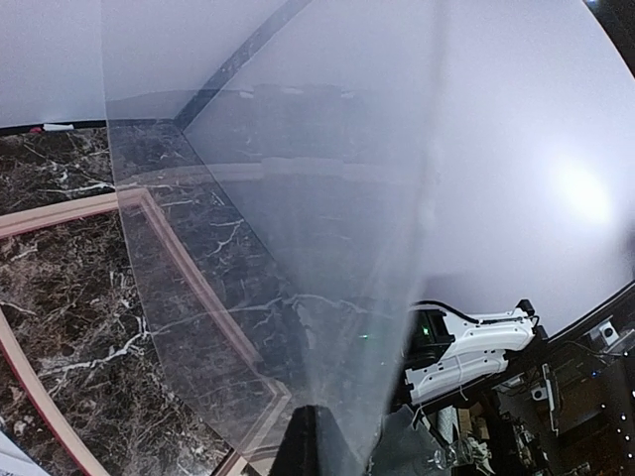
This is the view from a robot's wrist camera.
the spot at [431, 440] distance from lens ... 82 cm.
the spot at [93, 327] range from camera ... 35 cm.
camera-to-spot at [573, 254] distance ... 62 cm.
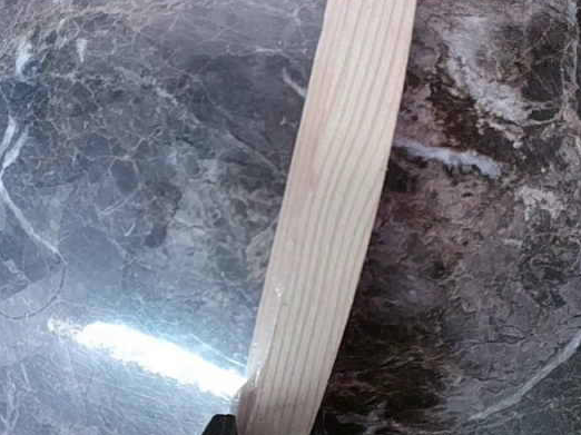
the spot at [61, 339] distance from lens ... 11 cm.
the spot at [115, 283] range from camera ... 11 cm.
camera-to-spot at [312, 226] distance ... 8 cm.
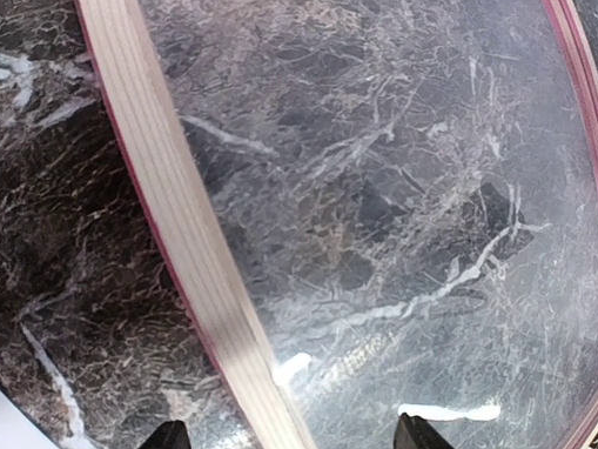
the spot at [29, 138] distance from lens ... 11 cm.
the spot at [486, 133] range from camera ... 20 cm.
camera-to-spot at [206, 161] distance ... 13 cm.
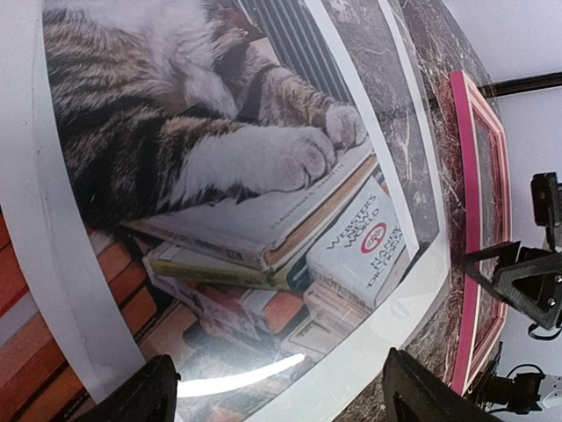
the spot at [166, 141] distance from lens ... 10 cm.
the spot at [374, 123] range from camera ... 18 cm.
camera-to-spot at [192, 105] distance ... 11 cm.
